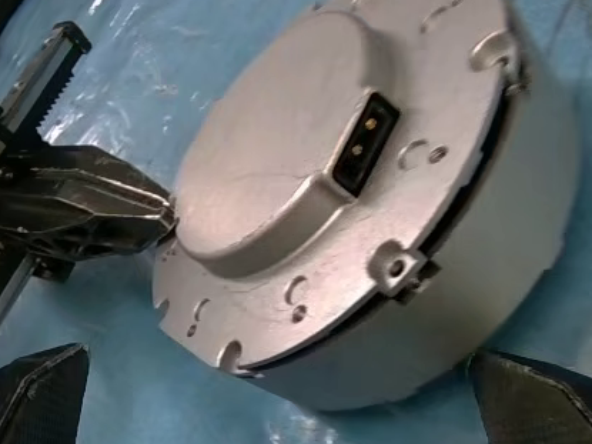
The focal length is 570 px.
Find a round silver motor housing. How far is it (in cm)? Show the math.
Location: (377, 180)
Endpoints: (208, 361), (530, 39)
Apparent size = sqrt((530 - 208)**2 + (361 - 39)**2) = 455 px
Actual size ~ 7.7 cm
Depth = focal length * actual size / apparent size = 570 * 7.7 / 455 = 9.6 cm
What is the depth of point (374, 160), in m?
0.095
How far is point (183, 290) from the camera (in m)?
0.129
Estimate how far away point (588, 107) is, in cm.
11.4
